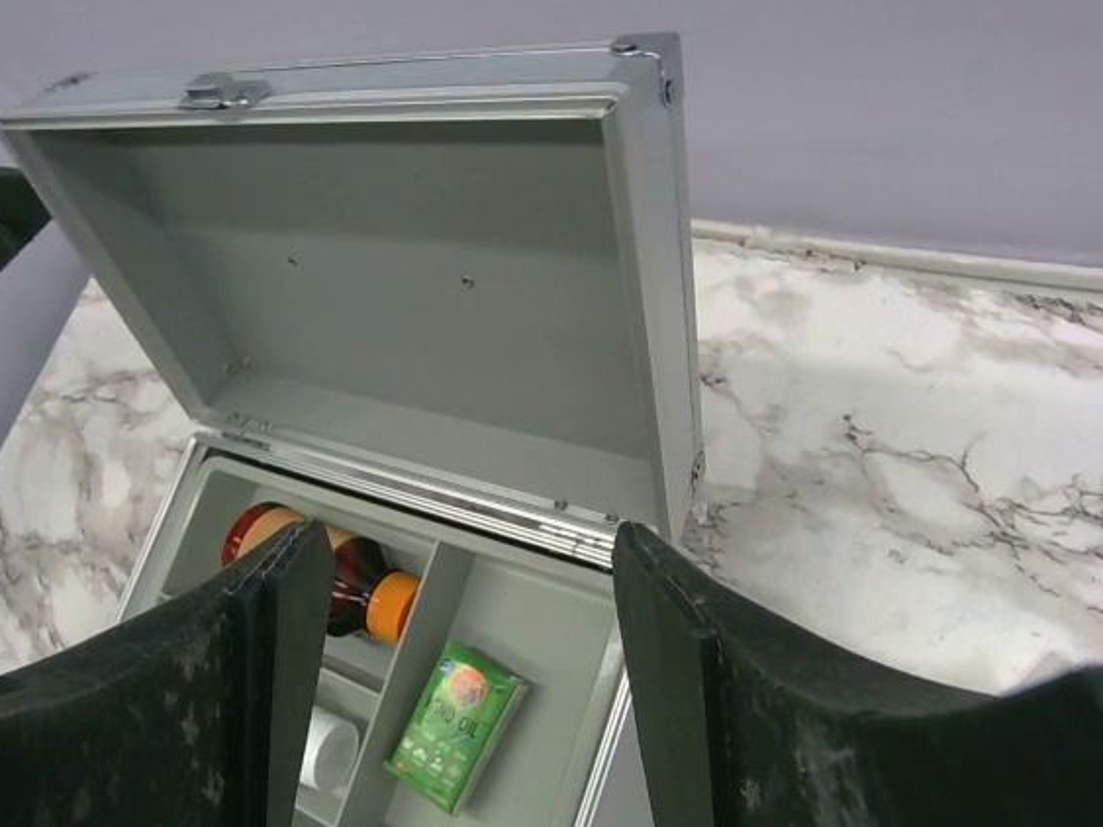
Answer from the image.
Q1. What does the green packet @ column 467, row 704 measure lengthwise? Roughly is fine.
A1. 6 cm

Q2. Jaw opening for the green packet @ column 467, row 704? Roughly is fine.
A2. 4 cm

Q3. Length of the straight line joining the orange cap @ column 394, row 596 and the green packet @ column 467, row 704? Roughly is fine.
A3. 5 cm

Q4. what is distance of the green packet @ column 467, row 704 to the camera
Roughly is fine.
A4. 30 cm

